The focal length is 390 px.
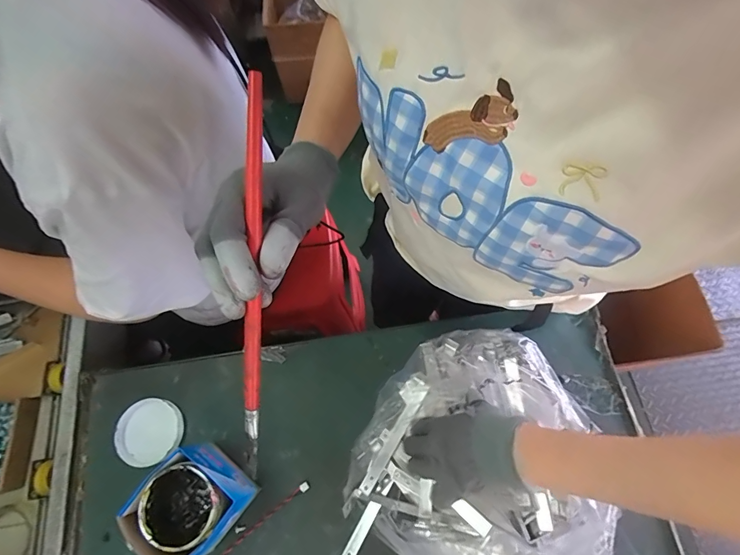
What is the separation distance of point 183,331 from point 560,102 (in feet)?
2.33

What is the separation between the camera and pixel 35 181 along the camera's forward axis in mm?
328

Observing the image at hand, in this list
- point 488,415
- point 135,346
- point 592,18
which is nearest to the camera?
point 592,18

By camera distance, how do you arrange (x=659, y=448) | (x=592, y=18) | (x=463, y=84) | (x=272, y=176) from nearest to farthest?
(x=592, y=18) < (x=463, y=84) < (x=272, y=176) < (x=659, y=448)

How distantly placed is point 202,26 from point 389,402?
47.0cm

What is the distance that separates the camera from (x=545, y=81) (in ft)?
0.69

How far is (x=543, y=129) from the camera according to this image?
0.22m

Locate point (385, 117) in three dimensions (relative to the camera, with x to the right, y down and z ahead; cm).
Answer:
(1.1, -11.3, 27.5)

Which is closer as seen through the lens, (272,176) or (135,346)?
(272,176)

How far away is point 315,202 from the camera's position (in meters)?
0.28

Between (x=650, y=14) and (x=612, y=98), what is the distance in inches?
1.37

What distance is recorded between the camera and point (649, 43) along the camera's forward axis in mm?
170

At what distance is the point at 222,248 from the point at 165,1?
31.0 cm

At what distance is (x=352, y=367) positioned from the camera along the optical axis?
1.867 feet

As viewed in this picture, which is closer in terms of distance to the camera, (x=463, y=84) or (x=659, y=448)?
(x=463, y=84)

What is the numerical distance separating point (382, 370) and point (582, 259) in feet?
1.24

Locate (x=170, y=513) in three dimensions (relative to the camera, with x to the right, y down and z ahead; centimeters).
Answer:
(-23.8, 28.1, 46.4)

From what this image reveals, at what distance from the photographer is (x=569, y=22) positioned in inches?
7.33

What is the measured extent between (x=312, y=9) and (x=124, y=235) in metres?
1.43

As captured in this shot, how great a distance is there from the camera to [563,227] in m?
0.23

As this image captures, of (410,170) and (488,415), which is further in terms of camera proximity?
(488,415)

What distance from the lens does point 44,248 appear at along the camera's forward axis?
68.8 centimetres

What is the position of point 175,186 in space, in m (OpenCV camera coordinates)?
(-0.203, -0.095, 0.406)
